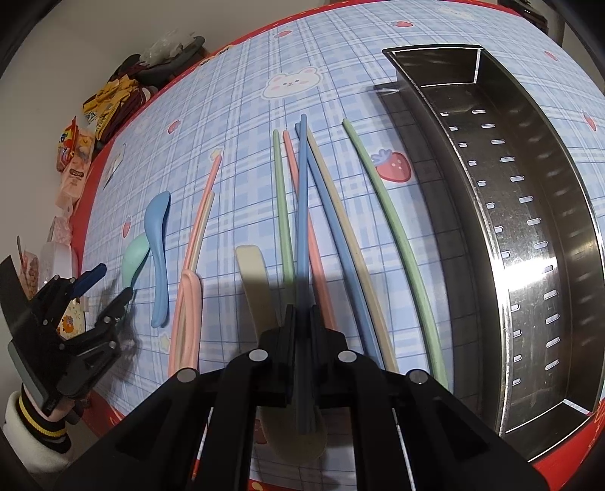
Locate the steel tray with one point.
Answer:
(567, 211)

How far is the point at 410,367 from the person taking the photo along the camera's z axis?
0.354 feet

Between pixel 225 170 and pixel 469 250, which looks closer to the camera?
pixel 469 250

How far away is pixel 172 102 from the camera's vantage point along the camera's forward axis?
1.001ft

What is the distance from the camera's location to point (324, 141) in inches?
6.38

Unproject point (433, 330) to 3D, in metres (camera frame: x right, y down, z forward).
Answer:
(0.072, 0.043, 0.107)

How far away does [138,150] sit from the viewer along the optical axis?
0.306m

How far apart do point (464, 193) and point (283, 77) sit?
8.78 inches

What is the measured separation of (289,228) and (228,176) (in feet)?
0.273

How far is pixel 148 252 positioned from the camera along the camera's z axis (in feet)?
0.711

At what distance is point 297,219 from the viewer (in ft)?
0.505

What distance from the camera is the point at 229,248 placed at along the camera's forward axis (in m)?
0.172

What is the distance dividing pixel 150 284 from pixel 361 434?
234 millimetres

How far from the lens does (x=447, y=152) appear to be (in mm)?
93

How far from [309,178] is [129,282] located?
22.7cm

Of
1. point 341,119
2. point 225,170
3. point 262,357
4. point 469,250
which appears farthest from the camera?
point 225,170

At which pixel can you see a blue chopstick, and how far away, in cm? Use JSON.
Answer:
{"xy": [302, 211], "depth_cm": 15.2}

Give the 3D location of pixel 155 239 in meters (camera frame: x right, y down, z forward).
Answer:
(-0.143, -0.012, 0.197)

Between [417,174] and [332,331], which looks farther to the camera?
[417,174]
